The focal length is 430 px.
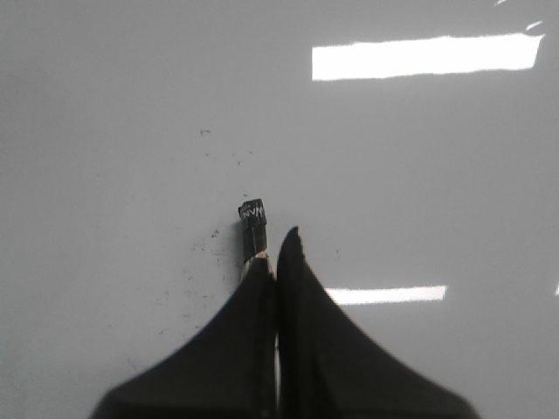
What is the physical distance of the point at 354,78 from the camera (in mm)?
401

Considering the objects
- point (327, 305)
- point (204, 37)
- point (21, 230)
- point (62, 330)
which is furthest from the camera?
point (204, 37)

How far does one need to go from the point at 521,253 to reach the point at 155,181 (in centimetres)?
31.3

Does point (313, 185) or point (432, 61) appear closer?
point (313, 185)

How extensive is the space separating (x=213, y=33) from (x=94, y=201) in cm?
19.1

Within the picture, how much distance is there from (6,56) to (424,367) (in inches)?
17.85

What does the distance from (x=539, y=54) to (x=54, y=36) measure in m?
0.459

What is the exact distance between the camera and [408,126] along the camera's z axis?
0.388 metres

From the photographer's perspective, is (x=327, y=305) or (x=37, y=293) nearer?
(x=327, y=305)

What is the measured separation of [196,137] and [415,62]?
21.6cm

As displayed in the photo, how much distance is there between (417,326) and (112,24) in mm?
385

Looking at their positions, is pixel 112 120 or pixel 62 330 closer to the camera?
pixel 62 330

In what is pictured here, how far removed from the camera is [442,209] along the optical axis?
1.200 ft

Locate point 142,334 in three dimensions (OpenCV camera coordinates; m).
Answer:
(-0.106, 0.112, 0.333)

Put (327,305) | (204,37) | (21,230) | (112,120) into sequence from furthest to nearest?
(204,37) > (112,120) > (21,230) > (327,305)

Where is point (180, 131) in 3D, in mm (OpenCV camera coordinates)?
(-89, -52, 383)

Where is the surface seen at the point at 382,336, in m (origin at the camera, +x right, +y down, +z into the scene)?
(0.079, 0.114, 0.336)

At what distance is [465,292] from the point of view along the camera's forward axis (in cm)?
34.6

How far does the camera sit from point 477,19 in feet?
1.376

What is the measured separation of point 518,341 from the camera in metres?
0.336

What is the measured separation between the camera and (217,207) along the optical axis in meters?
0.363

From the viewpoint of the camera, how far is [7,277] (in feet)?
1.128

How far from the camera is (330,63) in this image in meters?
0.405
